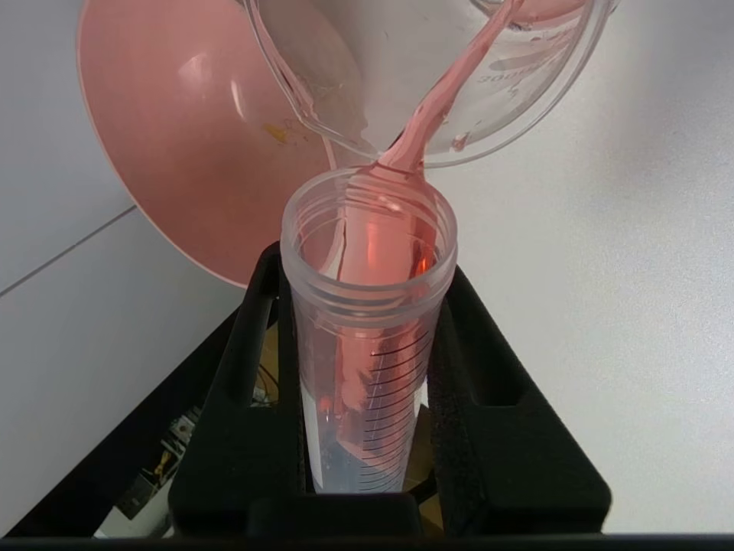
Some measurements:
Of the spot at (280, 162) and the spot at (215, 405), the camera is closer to the spot at (215, 405).
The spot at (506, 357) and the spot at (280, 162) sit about 8.6 inches from each other.
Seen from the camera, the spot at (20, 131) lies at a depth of 10.8 inches.
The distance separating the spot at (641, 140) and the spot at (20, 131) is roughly 12.7 inches.
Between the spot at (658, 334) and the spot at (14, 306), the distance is 16.4 inches.
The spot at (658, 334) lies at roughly 9.7 inches from the camera.
